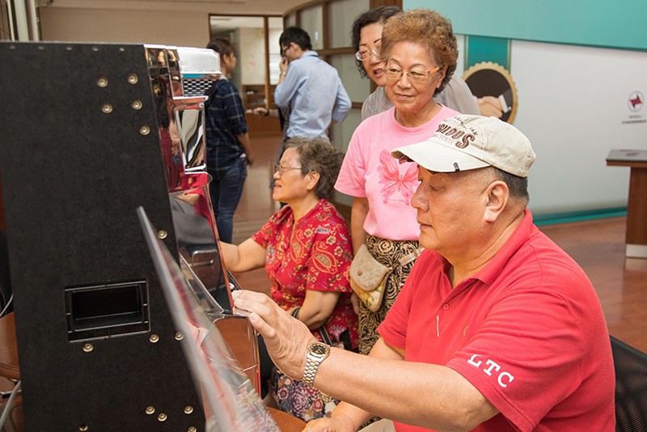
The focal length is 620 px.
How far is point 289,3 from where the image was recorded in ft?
47.5

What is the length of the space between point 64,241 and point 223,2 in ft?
47.0

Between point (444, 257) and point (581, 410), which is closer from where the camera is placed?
point (581, 410)

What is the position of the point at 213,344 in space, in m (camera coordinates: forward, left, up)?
(0.62, 0.11, -0.13)

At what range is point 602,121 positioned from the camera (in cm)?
666

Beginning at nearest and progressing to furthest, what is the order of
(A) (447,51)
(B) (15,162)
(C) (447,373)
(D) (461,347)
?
(B) (15,162) < (C) (447,373) < (D) (461,347) < (A) (447,51)

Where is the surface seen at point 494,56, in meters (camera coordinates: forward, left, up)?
(5.73, -1.59, 1.48)

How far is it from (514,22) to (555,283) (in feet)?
17.2

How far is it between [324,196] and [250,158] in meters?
2.48

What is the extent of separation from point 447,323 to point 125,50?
2.93 feet

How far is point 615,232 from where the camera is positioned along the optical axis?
627 cm

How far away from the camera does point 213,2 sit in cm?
1395

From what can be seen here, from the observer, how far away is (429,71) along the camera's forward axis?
2074 mm

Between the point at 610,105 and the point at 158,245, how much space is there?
6.99 meters

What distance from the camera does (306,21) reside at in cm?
659

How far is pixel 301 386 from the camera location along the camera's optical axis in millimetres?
2115

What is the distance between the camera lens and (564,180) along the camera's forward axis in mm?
6523

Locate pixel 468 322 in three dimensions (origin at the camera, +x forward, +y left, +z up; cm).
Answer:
(125, -29, -22)

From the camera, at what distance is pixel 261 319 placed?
1.02 meters

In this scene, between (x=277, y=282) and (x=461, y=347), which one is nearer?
(x=461, y=347)

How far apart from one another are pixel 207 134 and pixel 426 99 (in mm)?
2550

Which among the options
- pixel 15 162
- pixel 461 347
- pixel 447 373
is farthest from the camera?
pixel 461 347

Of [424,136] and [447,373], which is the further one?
[424,136]
